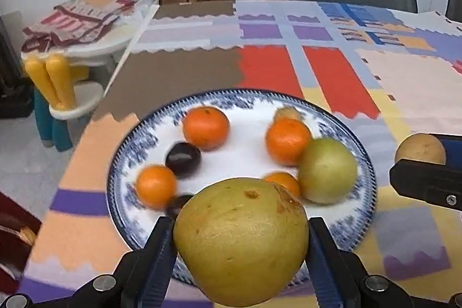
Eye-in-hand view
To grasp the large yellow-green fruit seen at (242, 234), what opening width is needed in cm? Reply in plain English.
Edge to edge, the large yellow-green fruit seen at (242, 234) spans 4.3 centimetres.
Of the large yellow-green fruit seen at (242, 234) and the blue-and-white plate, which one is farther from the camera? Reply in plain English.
Out of the blue-and-white plate and the large yellow-green fruit seen at (242, 234), the one further from the camera is the blue-and-white plate.
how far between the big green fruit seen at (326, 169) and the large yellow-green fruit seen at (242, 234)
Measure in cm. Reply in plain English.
The actual distance between the big green fruit seen at (326, 169) and the large yellow-green fruit seen at (242, 234) is close to 13.2 centimetres.
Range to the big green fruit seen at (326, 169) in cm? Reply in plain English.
The big green fruit seen at (326, 169) sits 20.9 centimetres from the camera.
